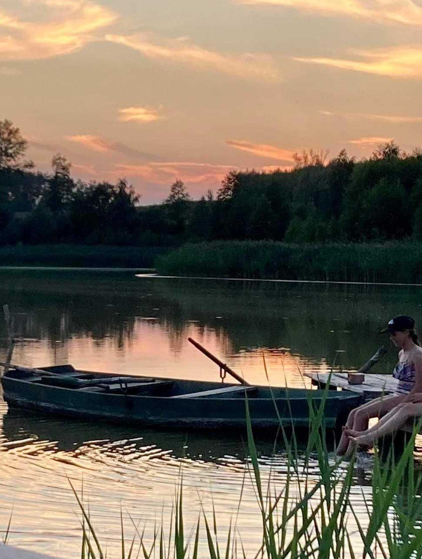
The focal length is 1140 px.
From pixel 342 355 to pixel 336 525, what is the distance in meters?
18.0

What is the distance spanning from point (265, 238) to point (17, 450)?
216 feet

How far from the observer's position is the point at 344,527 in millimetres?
3307

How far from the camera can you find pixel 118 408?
43.8 ft

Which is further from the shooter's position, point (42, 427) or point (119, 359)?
point (119, 359)

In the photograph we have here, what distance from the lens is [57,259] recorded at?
3129 inches

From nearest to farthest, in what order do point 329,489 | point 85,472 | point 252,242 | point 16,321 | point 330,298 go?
point 329,489 → point 85,472 → point 16,321 → point 330,298 → point 252,242

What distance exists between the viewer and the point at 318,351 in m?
22.1

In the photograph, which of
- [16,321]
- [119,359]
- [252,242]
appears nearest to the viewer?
[119,359]

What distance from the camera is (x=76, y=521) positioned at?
8.58 m

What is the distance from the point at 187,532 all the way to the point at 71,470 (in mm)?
3135

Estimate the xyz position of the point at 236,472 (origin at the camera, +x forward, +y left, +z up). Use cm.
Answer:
(1105, -25, -188)

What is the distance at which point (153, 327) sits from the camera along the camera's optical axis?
91.3 ft

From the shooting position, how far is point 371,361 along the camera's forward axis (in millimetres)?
12628

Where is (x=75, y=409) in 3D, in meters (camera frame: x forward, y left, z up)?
(13.76, 1.64, -1.57)

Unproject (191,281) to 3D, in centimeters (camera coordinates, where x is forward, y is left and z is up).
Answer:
(5404, 91, -9)

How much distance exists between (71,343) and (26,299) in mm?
15587

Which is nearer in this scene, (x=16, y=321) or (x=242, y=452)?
(x=242, y=452)

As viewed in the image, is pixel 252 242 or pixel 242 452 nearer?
pixel 242 452

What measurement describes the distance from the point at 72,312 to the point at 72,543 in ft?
84.6

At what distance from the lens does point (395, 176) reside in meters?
75.7

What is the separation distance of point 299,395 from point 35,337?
13.1 meters

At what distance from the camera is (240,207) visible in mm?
79007
